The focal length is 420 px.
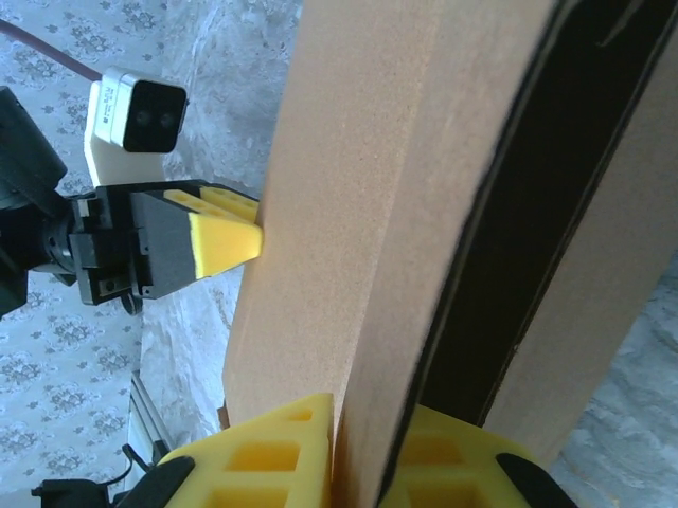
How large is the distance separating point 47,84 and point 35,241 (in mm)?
486

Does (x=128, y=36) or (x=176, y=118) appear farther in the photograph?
(x=128, y=36)

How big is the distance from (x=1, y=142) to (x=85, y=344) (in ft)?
1.821

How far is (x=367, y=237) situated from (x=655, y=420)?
0.337 feet

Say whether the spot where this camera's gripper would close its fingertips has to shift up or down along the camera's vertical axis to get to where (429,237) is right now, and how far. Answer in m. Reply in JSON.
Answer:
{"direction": "up", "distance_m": 0.038}

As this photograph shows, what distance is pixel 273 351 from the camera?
20.3cm

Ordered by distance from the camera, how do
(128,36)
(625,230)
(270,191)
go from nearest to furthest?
(625,230)
(270,191)
(128,36)

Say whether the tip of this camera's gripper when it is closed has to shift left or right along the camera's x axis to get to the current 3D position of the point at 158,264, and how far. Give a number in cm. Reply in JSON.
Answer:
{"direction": "left", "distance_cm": 10.1}

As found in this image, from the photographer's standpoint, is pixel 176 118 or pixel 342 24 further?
pixel 176 118

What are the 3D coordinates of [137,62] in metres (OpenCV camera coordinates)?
(-0.333, -0.314, 0.672)

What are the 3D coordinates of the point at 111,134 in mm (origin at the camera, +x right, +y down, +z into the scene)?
(-127, -66, 227)

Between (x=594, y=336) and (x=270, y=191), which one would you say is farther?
(x=270, y=191)

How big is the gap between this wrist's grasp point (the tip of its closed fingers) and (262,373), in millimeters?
131

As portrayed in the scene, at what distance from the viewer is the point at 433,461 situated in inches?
2.66

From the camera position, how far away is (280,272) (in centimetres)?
20.3

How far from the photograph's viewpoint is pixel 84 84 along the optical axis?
0.635m

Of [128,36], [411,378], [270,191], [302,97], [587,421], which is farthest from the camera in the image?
[128,36]

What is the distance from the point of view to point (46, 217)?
0.264 m

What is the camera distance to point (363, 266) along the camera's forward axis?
13.8 cm

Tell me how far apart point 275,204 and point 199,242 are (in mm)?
44

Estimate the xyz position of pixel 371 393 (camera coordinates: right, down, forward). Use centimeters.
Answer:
(0.5, 2.1, 6.3)

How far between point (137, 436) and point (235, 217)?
24.90 inches

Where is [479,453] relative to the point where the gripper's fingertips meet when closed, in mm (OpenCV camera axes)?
(21, -4, -29)

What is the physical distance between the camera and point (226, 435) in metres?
0.071

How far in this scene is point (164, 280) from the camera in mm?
228

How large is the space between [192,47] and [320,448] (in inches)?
22.10

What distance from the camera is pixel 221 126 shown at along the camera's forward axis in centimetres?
41.8
